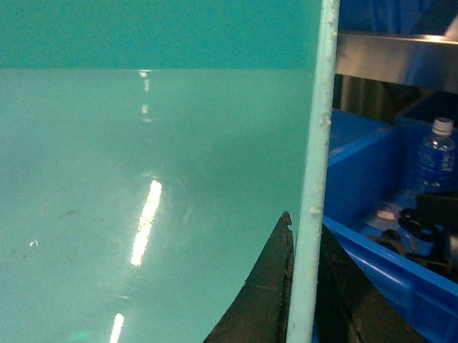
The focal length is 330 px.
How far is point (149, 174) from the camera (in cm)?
18.5
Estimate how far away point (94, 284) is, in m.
0.164
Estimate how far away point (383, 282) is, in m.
0.358
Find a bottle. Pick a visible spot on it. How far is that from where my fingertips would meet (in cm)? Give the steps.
Where the fingertips would meet: pixel (300, 226), depth ~ 10.1 cm
Bottle: pixel (436, 151), depth ~ 60.8 cm
Forward = object depth - fingertip depth = 60.8 - 10.1 = 50.7 cm
Right of the fingertips ~ 29.5 cm
Down from the fingertips ~ -2.3 cm
Distance = sqrt(forward**2 + right**2 + down**2) = sqrt(50.7**2 + 29.5**2 + (-2.3)**2) = 58.7 cm
